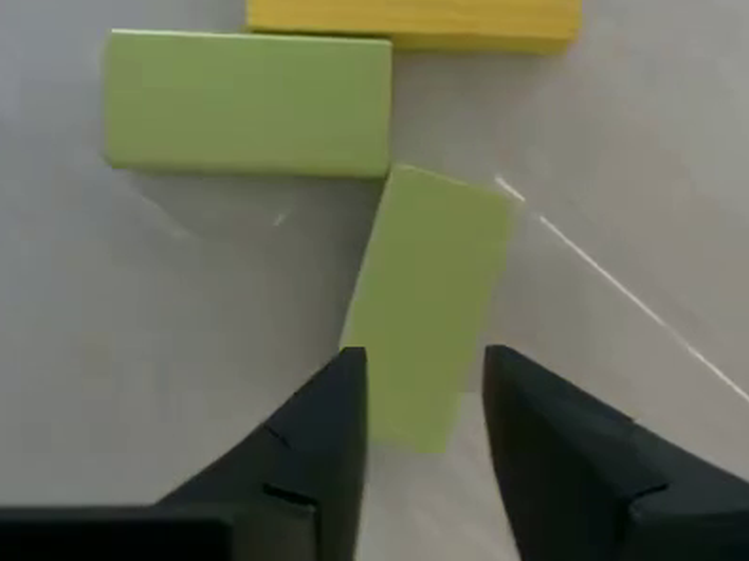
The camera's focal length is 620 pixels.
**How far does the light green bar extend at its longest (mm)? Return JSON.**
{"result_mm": 57}

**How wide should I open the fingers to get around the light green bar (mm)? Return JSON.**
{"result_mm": 28}

